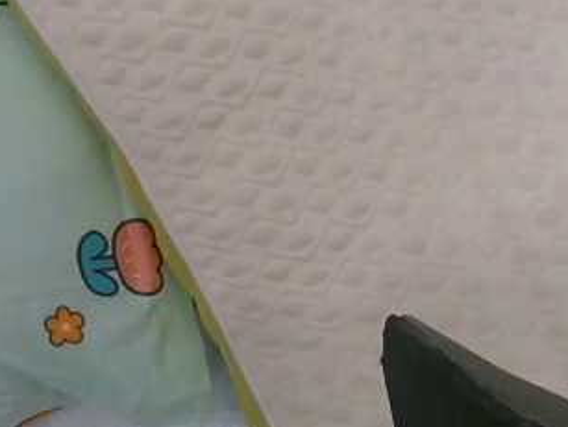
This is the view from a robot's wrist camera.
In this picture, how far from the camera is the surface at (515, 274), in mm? 285 mm
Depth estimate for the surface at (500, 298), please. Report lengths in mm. 285 mm
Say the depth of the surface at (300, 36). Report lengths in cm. 26.5 cm
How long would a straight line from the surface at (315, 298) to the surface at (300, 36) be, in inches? 3.9 in
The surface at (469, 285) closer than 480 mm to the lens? Yes
